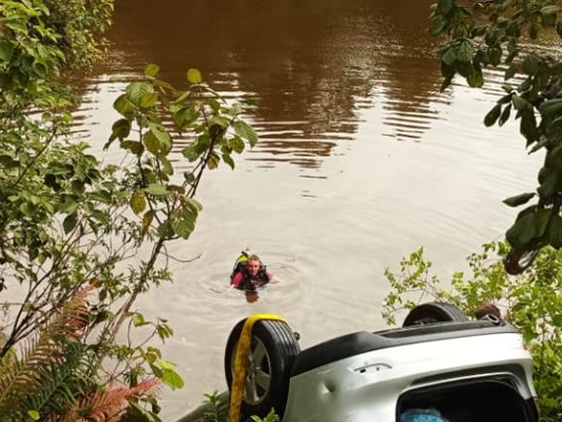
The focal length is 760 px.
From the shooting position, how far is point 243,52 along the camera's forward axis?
11220 millimetres

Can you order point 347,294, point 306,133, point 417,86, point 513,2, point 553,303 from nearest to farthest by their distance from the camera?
point 513,2 → point 553,303 → point 347,294 → point 306,133 → point 417,86

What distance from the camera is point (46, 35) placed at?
318cm

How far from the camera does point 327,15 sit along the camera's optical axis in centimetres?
1348

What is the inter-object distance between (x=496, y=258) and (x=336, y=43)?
647 cm

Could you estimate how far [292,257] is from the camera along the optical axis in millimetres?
6418

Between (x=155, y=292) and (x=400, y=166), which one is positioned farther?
(x=400, y=166)

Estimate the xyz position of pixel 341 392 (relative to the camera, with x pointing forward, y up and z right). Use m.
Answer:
(3.11, -0.74, 0.25)

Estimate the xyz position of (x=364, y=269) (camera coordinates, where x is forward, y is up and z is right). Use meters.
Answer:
(6.34, -0.49, 0.71)

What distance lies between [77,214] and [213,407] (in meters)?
1.43

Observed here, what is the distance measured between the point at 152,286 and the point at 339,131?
383 cm

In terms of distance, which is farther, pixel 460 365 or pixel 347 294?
pixel 347 294

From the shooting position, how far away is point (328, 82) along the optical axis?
33.8 ft

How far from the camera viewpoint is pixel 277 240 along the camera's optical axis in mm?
6630

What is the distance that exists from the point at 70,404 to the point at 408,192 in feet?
15.5

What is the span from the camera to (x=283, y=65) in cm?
1085

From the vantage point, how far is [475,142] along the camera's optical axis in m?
8.63

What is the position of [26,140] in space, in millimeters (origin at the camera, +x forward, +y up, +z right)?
(3288, 305, -1087)

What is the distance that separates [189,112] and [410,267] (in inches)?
141

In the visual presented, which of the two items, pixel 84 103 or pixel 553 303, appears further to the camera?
pixel 84 103

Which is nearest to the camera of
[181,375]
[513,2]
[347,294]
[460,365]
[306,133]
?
[513,2]

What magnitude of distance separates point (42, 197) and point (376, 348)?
1496 mm

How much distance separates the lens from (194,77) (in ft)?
9.95
